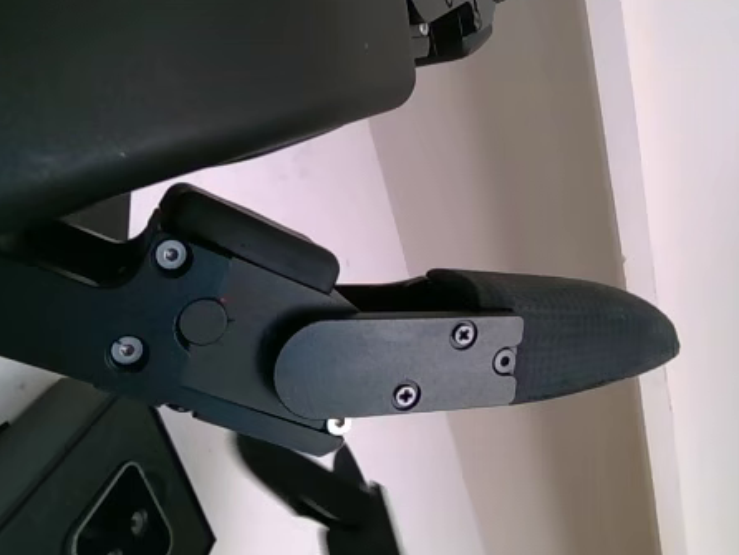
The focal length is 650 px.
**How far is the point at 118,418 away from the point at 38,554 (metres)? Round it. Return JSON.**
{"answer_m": 0.05}

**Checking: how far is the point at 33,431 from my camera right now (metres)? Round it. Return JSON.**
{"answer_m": 0.22}

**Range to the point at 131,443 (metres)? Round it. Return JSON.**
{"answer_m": 0.23}

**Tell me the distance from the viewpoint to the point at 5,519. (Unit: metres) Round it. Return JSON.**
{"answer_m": 0.18}

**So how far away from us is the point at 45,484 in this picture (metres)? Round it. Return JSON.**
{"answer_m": 0.19}

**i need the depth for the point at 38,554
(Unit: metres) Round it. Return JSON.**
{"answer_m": 0.19}

